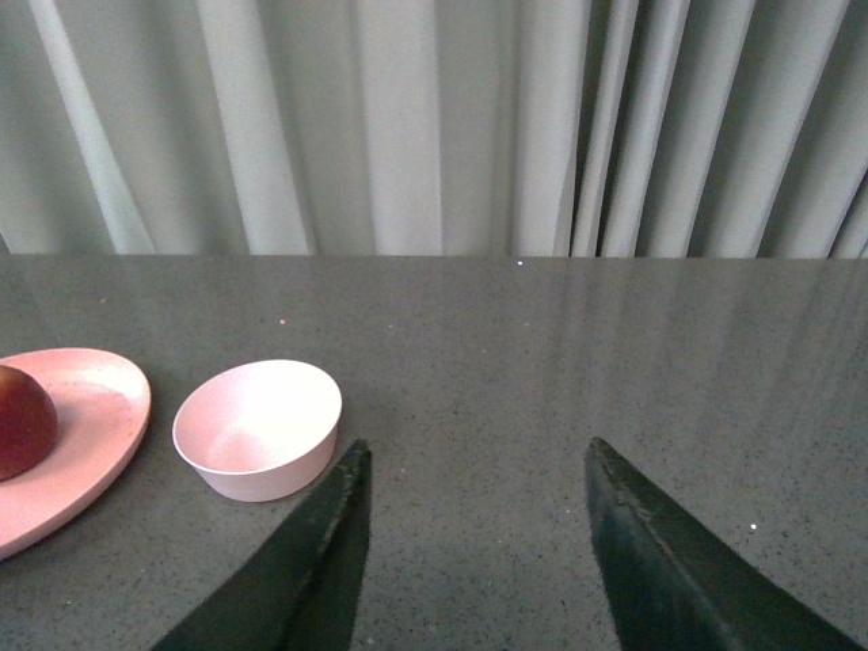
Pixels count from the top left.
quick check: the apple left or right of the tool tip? left
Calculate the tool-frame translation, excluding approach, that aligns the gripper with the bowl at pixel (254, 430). left by 152 mm, down by 212 mm
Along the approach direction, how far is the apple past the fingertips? 229 mm
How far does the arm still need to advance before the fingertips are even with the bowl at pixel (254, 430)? 255 mm
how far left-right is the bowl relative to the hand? left by 152 mm
